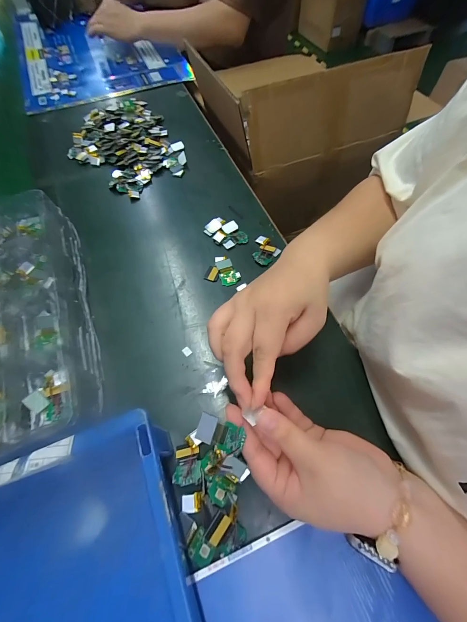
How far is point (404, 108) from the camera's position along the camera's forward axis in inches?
22.02

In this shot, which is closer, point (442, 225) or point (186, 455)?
point (442, 225)

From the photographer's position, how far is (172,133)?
518mm

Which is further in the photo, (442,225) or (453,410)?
(442,225)

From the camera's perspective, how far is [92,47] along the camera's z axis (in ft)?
2.415

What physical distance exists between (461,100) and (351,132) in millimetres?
386

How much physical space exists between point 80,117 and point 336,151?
0.525 m

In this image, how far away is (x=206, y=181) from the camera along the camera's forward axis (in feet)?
1.513

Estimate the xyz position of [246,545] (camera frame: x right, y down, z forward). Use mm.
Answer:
(11, 195, 252)

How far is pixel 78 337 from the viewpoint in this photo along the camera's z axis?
0.293 metres

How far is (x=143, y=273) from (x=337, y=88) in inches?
19.18

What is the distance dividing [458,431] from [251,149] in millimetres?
483

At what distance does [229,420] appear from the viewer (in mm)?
236

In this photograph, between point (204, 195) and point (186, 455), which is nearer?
point (186, 455)

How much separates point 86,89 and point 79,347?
648mm

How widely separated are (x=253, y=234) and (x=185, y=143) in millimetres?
251

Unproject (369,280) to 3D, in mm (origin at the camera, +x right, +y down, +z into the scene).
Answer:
(190, -43, 400)

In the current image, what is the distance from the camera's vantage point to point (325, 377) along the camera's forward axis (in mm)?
329

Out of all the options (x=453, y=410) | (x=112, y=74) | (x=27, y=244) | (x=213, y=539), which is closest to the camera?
(x=453, y=410)

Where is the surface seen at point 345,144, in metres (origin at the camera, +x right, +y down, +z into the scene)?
(0.231, -0.343, 0.568)

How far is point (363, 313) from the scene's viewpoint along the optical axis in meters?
0.305

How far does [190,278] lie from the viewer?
377 mm

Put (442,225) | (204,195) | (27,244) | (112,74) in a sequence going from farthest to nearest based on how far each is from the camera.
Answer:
(112,74)
(204,195)
(27,244)
(442,225)
